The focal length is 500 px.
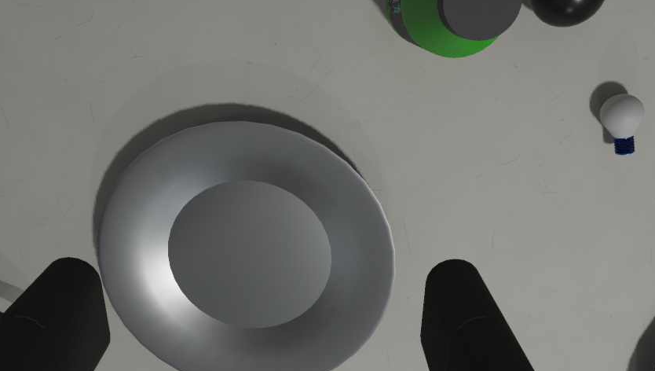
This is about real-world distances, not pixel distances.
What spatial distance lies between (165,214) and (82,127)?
0.084m

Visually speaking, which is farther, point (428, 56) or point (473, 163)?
point (473, 163)

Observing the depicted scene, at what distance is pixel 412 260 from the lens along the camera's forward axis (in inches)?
15.09

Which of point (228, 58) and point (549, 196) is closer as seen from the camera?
point (228, 58)

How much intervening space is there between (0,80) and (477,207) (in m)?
0.348

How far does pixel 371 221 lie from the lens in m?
0.355

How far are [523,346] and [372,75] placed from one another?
0.248 metres

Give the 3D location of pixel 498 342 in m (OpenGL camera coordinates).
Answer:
(0.026, -0.024, -0.077)

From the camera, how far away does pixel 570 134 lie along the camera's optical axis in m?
0.348

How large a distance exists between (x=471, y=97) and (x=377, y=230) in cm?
11.2

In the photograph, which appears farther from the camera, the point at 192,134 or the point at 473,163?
the point at 473,163

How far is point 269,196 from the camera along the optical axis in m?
0.365

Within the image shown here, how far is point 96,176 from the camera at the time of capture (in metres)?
0.368

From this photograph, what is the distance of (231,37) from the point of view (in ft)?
1.093

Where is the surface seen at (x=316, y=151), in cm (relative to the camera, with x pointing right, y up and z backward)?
(-0.8, 2.3, -33.8)

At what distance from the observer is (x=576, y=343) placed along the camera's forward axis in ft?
1.324

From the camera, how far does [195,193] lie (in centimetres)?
36.6
